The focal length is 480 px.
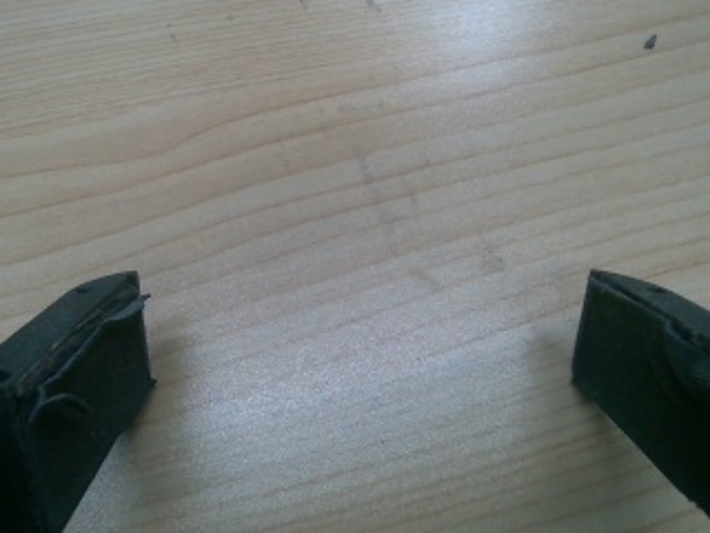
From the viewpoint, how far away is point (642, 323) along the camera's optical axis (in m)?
0.077

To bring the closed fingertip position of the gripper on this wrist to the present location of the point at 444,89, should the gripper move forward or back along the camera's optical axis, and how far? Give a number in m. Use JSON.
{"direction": "forward", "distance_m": 0.027}

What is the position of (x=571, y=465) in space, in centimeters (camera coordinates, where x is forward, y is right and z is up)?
(9.8, 4.2, -3.9)

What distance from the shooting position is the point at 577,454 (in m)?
0.099

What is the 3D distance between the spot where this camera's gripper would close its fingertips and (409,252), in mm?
18

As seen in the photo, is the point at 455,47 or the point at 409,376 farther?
the point at 455,47

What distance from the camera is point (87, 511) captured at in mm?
86

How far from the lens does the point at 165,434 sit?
9.4 cm

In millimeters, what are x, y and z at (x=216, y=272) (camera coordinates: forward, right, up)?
(110, -32, -1)

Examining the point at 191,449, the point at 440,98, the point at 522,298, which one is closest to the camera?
the point at 191,449

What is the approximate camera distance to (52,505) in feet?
0.194

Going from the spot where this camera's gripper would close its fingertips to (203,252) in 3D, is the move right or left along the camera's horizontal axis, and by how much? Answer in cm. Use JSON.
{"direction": "left", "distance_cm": 3.5}

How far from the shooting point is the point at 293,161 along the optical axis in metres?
0.126

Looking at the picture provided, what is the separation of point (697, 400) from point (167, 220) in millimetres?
107

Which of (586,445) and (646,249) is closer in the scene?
(586,445)

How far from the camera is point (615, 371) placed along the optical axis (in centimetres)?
8.4

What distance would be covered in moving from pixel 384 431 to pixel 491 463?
0.070 feet

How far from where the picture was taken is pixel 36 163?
119 mm

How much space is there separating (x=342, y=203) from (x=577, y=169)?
0.063 meters

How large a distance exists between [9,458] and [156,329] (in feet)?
0.165

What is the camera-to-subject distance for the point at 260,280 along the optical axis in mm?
110

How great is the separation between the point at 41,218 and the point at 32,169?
0.016 metres

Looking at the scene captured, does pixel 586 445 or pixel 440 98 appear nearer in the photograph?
pixel 586 445

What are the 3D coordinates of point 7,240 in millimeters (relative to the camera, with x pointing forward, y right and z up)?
(109, -84, 6)

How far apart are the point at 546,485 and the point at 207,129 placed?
0.379 feet

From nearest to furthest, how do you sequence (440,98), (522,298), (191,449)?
(191,449)
(522,298)
(440,98)

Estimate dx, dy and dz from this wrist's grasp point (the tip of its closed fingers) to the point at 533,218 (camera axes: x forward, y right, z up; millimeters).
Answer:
(9, 45, 19)
